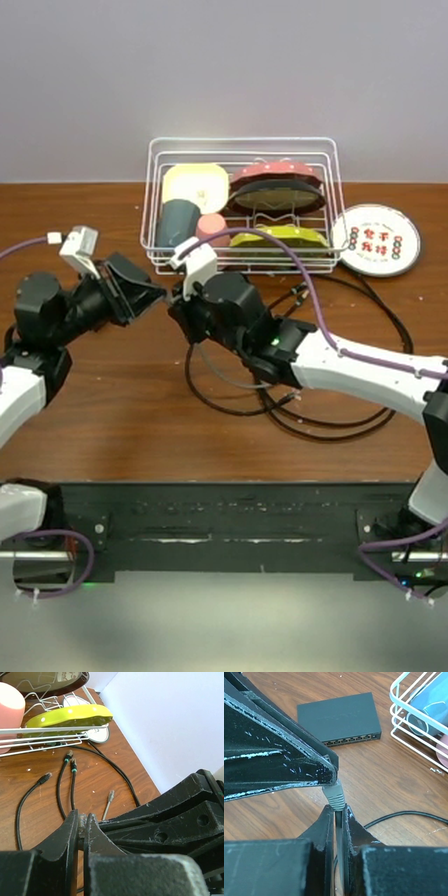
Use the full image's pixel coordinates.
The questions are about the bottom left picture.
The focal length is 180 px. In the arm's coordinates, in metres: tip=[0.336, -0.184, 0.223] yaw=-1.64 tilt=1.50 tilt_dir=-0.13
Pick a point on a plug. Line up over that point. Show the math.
Plug: pixel (80, 823)
Where the gripper would land: (4, 865)
Error right in the image: about -0.011 m (measured parallel to the ground, though from here the point appears right of the landing spot)
Error up in the image: about -0.016 m (measured parallel to the ground, though from here the point appears above the landing spot)
Image right, in the arm's axes = (cos(yaw), sin(yaw)) = (cos(-1.64), sin(-1.64)) = (-0.069, -0.998)
Image up, in the arm's axes = (-sin(yaw), cos(yaw)) = (0.998, -0.069)
Move = error right * image right + error up * image up = -0.011 * (-0.069, -0.998) + (-0.016) * (0.998, -0.069) = (-0.015, 0.012) m
Goal = tip + move = (0.336, -0.184) + (-0.015, 0.012) = (0.321, -0.172) m
Distance to move = sqrt((-0.015)^2 + 0.012^2) = 0.019 m
Lined up before moving (within 0.02 m)? 0.019 < 0.02, so yes
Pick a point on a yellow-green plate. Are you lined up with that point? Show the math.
Yellow-green plate: pixel (67, 716)
Where the gripper would land: (4, 865)
Error right in the image: about -0.003 m
Error up in the image: about 0.199 m
Image right, in the arm's axes = (cos(yaw), sin(yaw)) = (cos(-1.64), sin(-1.64)) = (-0.069, -0.998)
Image up, in the arm's axes = (-sin(yaw), cos(yaw)) = (0.998, -0.069)
Move = error right * image right + error up * image up = -0.003 * (-0.069, -0.998) + 0.199 * (0.998, -0.069) = (0.199, -0.011) m
Goal = tip + move = (0.336, -0.184) + (0.199, -0.011) = (0.535, -0.195) m
Distance to move = sqrt(0.199^2 + (-0.011)^2) = 0.199 m
Lined up (within 0.02 m)? 0.199 >= 0.02, so no
